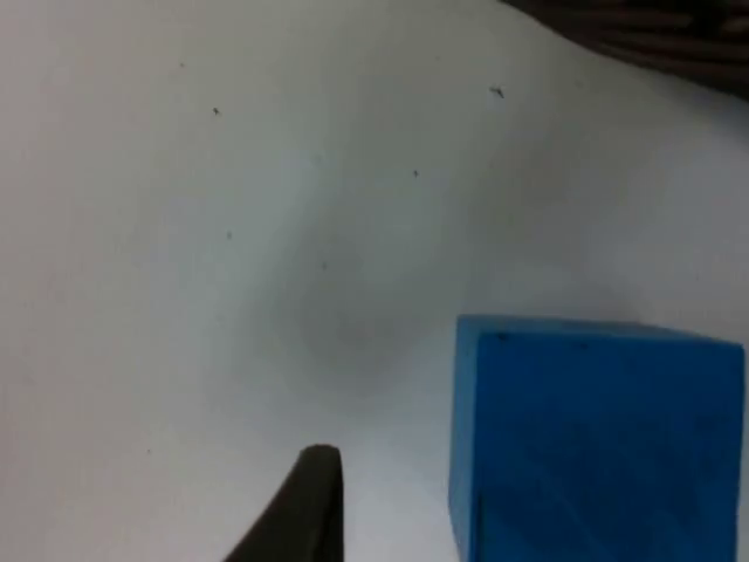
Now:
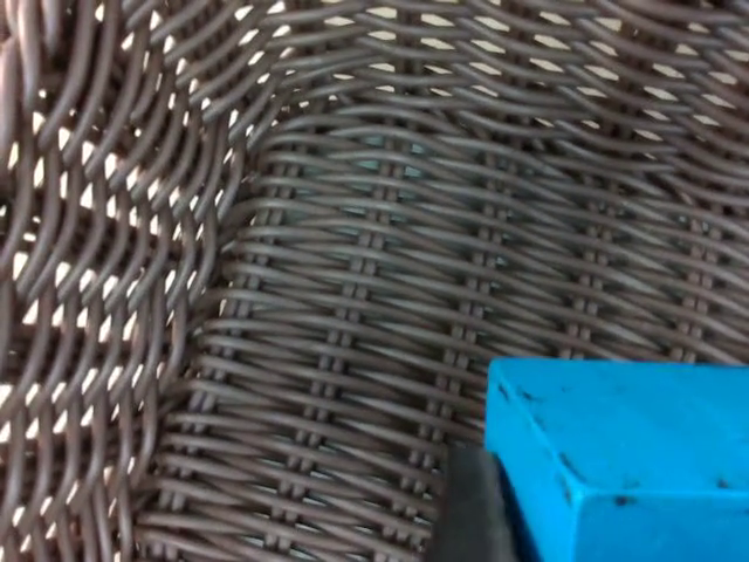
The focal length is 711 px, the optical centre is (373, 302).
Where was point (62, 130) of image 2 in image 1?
out of view
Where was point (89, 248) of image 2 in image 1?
out of view
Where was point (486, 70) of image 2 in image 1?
out of view
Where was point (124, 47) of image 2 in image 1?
out of view
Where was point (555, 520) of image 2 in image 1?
moved
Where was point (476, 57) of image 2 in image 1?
out of view
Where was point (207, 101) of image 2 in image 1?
out of view
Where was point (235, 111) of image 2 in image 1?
out of view
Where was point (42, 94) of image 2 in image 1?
out of view
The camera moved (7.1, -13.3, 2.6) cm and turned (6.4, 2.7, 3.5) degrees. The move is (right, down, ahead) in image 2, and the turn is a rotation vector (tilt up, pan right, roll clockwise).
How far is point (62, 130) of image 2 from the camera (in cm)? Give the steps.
Match in image 1: out of view, so can't triangulate
Depth ~ 12.3 cm
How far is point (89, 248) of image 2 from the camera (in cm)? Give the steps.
Match in image 1: out of view, so can't triangulate
Depth ~ 13.4 cm
